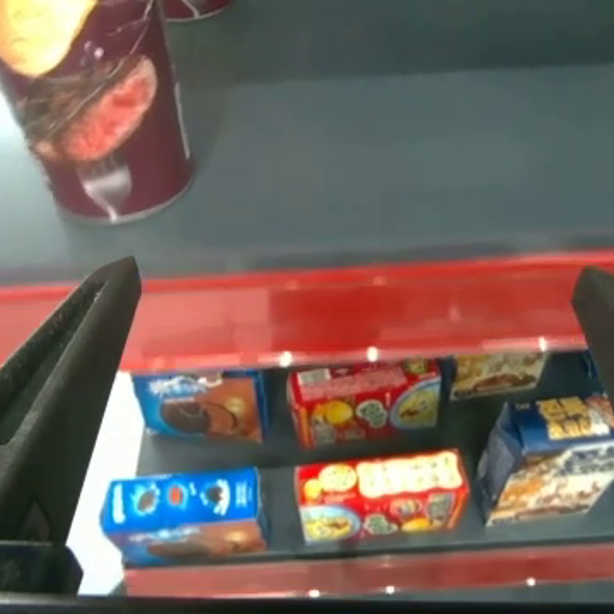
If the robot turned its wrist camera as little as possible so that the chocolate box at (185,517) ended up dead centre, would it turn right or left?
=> left
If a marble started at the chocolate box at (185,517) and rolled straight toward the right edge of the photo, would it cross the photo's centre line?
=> yes
